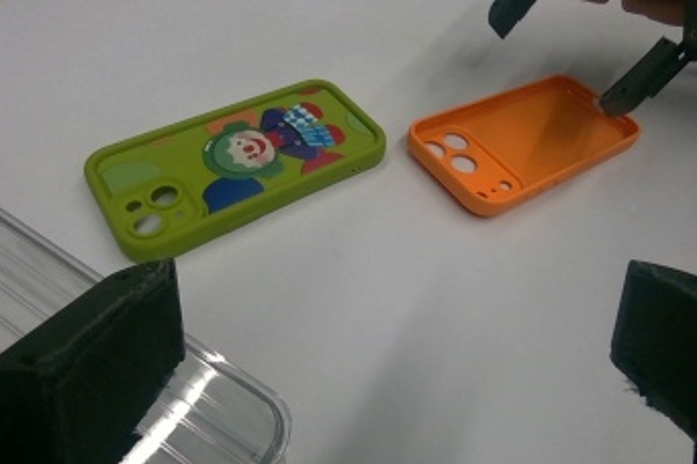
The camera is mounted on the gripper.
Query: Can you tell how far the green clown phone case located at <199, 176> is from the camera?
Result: Close to 226 millimeters.
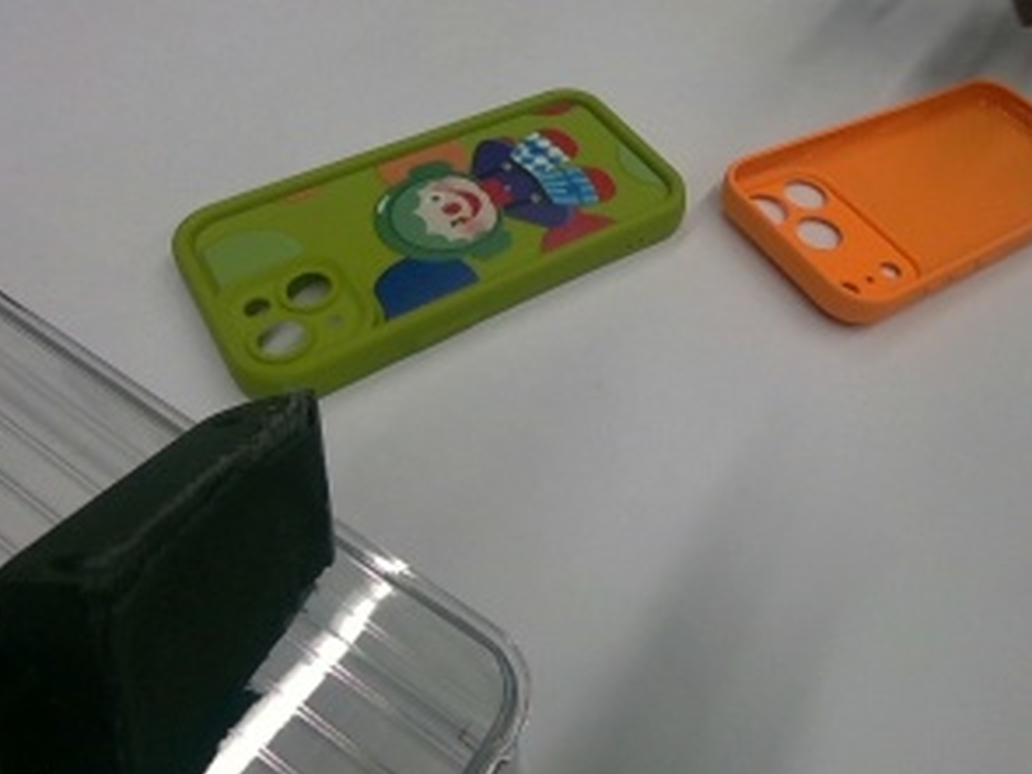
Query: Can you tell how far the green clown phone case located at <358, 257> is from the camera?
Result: Close to 226 millimeters.
